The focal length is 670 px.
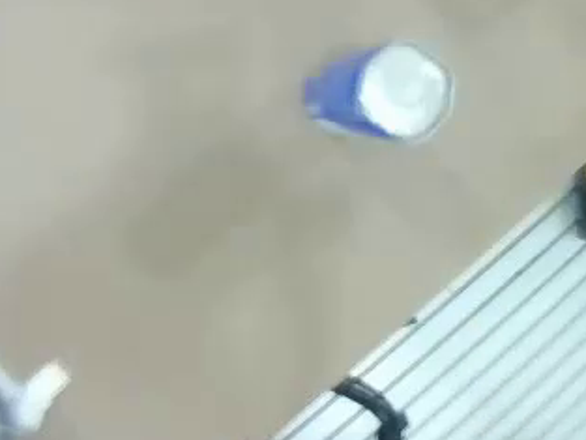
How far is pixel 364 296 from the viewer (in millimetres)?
483

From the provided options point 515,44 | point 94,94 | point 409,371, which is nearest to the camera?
point 94,94

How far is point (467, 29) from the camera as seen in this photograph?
0.466 m

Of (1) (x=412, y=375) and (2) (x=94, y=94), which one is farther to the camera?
(1) (x=412, y=375)

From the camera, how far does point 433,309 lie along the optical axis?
64.7 cm

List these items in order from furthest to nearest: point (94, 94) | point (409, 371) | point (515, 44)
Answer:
point (409, 371)
point (515, 44)
point (94, 94)

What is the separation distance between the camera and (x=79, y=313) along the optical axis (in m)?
0.443

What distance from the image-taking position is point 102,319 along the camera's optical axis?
1.465 feet

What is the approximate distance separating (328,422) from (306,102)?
0.341 metres

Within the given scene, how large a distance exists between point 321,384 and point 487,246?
6.44 inches

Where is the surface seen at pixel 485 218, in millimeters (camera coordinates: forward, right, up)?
(493, 144, 2)

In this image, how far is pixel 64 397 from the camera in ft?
1.470

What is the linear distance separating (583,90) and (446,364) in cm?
30.9

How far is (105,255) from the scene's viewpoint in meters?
0.442

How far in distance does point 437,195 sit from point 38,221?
0.279 m

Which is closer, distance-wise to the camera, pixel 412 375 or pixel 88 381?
pixel 88 381

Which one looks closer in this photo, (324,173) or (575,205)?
(324,173)

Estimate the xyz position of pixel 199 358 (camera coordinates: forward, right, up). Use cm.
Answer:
(46.4, -6.7, -9.5)

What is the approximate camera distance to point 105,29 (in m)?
0.420

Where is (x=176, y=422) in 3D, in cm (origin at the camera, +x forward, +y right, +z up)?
(46.7, -8.6, -14.2)

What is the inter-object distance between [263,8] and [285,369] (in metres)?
0.251

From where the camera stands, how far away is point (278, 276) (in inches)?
18.42

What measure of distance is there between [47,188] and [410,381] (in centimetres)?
40.2
